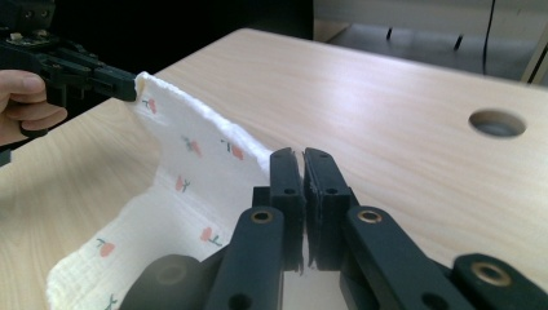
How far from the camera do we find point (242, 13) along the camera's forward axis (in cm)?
106.5

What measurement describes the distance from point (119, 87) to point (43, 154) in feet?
0.932

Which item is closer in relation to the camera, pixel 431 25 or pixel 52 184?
pixel 52 184

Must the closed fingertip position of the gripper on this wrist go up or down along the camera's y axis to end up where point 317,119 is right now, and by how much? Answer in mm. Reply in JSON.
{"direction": "up", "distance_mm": 52}

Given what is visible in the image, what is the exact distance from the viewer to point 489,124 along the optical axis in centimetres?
30.1

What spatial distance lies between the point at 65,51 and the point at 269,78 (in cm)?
27.7

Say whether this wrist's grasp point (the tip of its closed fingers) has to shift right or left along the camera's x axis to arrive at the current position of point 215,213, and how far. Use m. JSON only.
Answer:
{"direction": "left", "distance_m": 0.065}

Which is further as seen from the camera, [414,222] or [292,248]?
[414,222]

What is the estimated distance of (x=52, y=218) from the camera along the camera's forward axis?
1.090ft

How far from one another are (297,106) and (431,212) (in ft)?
0.715

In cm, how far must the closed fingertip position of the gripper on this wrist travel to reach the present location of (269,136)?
25.0

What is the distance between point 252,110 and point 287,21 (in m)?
0.949

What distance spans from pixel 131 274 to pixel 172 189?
0.318 ft

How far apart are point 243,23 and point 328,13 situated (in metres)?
0.742

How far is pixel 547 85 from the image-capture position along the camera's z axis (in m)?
1.150

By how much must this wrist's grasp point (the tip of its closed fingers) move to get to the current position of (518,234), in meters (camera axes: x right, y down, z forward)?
(0.180, 0.055, 0.103)

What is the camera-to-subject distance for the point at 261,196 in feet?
0.292

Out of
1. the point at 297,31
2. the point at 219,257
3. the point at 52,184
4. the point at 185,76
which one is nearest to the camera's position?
the point at 219,257

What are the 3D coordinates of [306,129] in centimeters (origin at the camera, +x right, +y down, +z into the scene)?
(4.2, -3.1, 35.5)

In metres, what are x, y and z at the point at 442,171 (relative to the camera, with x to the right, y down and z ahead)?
(0.164, 0.016, 0.270)

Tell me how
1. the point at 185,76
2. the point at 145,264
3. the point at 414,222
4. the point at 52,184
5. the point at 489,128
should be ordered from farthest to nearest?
the point at 185,76 → the point at 52,184 → the point at 489,128 → the point at 145,264 → the point at 414,222

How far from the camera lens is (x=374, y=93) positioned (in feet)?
1.251

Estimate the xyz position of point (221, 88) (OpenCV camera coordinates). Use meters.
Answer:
(-0.088, -0.112, 0.478)

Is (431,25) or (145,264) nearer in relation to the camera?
(145,264)

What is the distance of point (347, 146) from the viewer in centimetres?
32.0

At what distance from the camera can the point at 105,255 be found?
27.7 centimetres

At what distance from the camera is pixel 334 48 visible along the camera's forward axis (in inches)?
19.73
